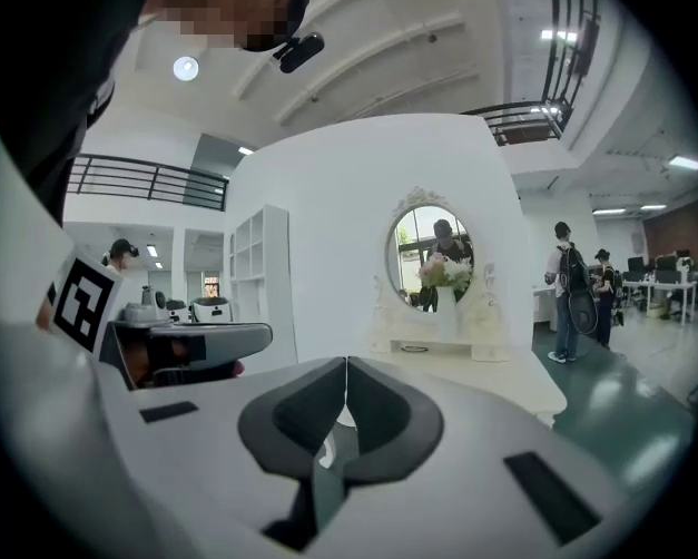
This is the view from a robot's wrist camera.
Input: Estimate how far from the lens the tabletop at (x=485, y=373) is. Use millimeters.
Output: 461mm.
Input: Give me the range from the camera to the spot at pixel (x=333, y=168). Use millimeters.
Output: 1116mm.
Input: Estimate the true distance between the spot at pixel (x=333, y=168) and the tabletop at (x=485, y=373). Use millimeters.
Output: 1470mm.
Input: Is the spot at pixel (x=414, y=298) or the spot at pixel (x=208, y=224) the nearer one?
Output: The spot at pixel (x=414, y=298).
Input: Going by depth from the camera, is the spot at pixel (x=334, y=282) the nearer one relative to the spot at pixel (x=461, y=248)? (Y/N)
Output: N.
Input: nearer the camera? the spot at pixel (x=233, y=199) or the spot at pixel (x=434, y=309)
Output: The spot at pixel (x=434, y=309).
Input: How far do you reckon the spot at pixel (x=434, y=309) is from the spot at pixel (x=233, y=199), in millimeters?
Output: 3346mm.
Input: Kindly provide the distance between the spot at pixel (x=334, y=282) and the spot at pixel (x=414, y=298). Use millimeters.
Output: 533mm.
